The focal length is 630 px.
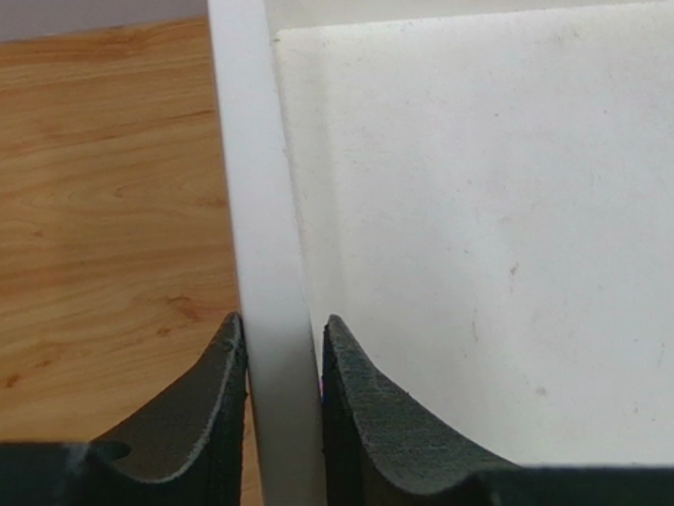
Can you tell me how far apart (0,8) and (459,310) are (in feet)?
1.41

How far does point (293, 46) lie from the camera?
192 millimetres

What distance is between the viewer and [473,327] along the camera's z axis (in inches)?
6.86

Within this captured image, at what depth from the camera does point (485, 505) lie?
36 millimetres

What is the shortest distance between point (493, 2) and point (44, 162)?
34.7 cm

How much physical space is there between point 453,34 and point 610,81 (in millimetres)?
50

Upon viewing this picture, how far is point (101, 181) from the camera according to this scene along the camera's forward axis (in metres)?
0.43

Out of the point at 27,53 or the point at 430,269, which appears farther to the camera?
the point at 27,53

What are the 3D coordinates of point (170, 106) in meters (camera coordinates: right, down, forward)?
(-0.124, -0.109, 0.462)

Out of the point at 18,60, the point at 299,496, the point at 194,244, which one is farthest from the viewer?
the point at 18,60

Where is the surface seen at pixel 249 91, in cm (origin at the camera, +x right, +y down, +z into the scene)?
(-2.1, -3.8, 15.0)

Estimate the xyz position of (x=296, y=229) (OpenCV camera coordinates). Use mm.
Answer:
(-9, -5, 142)

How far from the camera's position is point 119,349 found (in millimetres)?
389

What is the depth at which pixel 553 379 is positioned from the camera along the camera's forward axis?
173 mm

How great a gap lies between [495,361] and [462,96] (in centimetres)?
7.9

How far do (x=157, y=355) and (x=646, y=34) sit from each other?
31.1 cm

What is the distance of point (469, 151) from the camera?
0.620ft

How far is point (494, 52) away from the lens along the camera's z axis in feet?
0.65

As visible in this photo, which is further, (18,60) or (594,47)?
(18,60)

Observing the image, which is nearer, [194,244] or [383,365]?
[383,365]

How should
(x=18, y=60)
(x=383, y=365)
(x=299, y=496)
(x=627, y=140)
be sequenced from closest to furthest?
(x=299, y=496) → (x=383, y=365) → (x=627, y=140) → (x=18, y=60)

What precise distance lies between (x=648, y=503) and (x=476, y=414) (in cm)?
14.0

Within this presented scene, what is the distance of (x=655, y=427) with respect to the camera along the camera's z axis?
0.566 feet
